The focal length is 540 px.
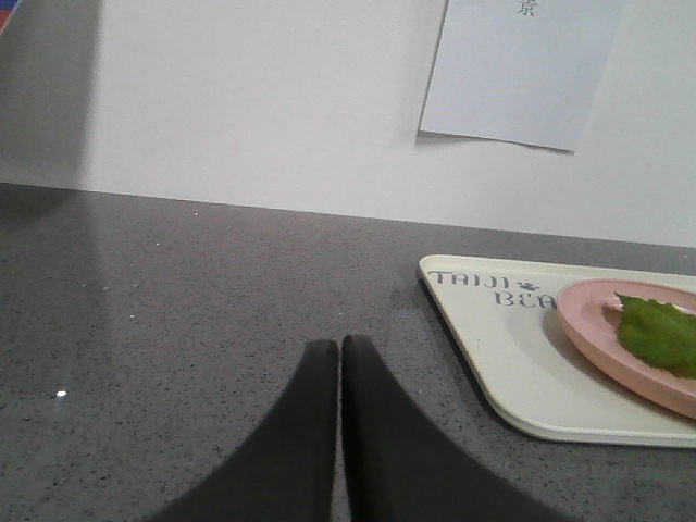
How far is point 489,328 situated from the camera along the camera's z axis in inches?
16.85

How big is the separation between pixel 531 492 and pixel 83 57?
0.611 m

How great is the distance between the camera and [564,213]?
71.7 cm

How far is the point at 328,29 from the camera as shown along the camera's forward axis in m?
0.620

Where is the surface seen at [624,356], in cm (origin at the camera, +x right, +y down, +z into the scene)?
(21.4, 8.7, 40.0)

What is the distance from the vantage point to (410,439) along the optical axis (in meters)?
0.077

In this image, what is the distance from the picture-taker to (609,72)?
2.149ft

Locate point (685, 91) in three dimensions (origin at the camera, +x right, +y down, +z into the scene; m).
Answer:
(0.434, -0.182, 0.669)

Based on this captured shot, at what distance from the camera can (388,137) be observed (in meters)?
0.669

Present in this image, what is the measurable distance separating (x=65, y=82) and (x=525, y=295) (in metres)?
0.552

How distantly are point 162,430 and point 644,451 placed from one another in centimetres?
26.8

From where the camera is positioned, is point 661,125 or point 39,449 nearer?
point 39,449

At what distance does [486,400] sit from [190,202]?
45.2 cm

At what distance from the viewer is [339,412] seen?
0.118 m

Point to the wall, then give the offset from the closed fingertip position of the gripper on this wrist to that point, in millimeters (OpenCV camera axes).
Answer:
(251, 98), offset (-100, -198, 523)

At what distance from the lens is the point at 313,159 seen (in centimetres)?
67.4

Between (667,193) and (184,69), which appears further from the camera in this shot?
(667,193)

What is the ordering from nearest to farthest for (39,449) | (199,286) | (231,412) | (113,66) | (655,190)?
(39,449), (231,412), (199,286), (113,66), (655,190)
